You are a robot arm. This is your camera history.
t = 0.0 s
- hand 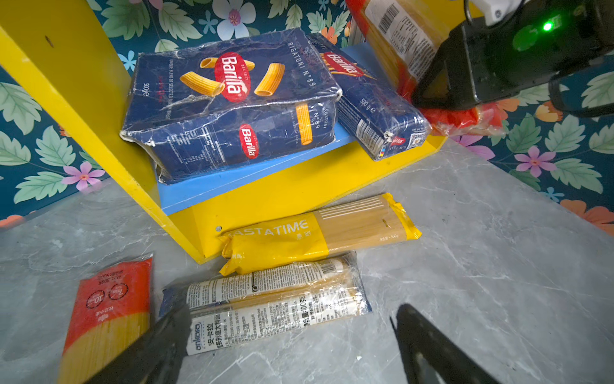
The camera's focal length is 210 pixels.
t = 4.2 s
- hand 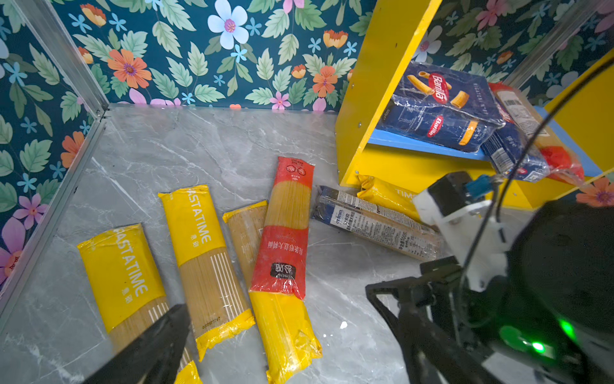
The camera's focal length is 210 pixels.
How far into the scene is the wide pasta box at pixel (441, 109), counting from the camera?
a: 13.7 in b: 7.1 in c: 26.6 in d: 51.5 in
a: 13.7 in

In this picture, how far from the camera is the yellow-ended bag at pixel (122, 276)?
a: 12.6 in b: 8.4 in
a: 12.6 in

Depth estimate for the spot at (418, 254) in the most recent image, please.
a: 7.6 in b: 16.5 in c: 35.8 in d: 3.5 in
b: 16.5 in

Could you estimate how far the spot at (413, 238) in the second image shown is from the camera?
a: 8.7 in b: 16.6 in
b: 16.6 in

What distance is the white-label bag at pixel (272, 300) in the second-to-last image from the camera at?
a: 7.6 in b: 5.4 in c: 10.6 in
c: 10.6 in

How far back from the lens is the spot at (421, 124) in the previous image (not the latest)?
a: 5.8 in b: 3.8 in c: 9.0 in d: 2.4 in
c: 9.0 in

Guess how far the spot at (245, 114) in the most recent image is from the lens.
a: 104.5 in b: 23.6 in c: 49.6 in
b: 23.6 in

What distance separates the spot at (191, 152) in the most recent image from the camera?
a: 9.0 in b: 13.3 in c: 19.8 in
c: 19.8 in

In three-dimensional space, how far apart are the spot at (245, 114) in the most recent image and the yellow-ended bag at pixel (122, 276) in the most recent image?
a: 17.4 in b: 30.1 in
a: 17.4 in

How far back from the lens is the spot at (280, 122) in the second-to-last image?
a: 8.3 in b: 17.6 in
a: 8.3 in

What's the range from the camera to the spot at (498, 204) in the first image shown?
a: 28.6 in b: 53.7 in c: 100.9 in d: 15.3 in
d: 15.3 in

